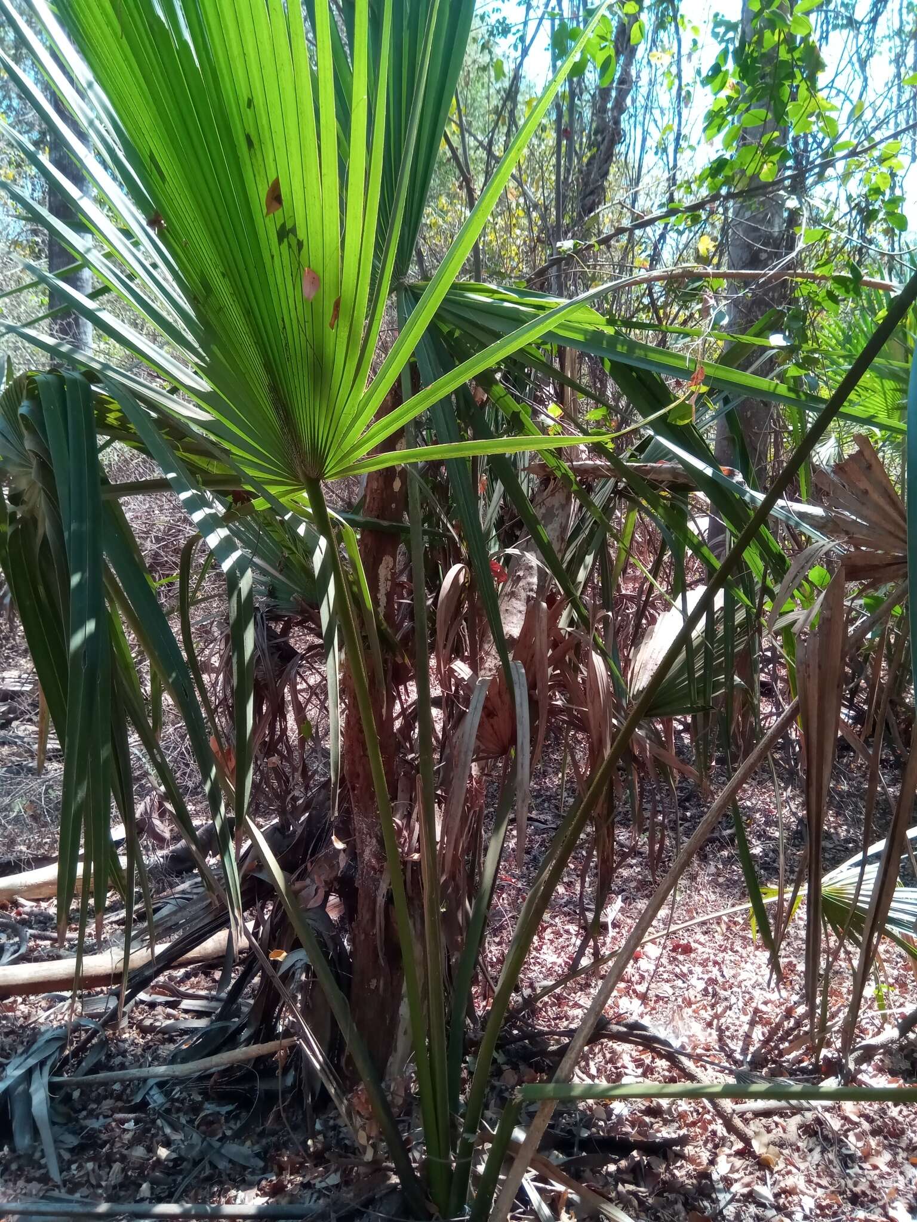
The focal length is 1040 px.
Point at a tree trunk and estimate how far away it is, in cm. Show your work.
Pixel: (356, 772)
Edge pixels: (380, 1071), (395, 391)
Span in pixels = sqrt((395 - 380)^2 + (1071 - 391)^2) = 680 px
Real span: about 148.4 cm
Distance = focal length * real span / span in pixels = 1040 * 148.4 / 680 = 227.0 cm
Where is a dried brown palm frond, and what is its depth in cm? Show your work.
Pixel: (818, 752)
Edge pixels: (814, 1037), (840, 568)
Span in pixels = sqrt((840 - 814)^2 + (1037 - 568)^2) = 470 px
Real span: about 65.7 cm
Distance = focal length * real span / span in pixels = 1040 * 65.7 / 470 = 145.4 cm
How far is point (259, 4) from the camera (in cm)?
129.0
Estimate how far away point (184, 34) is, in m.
1.32
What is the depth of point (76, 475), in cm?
135.8
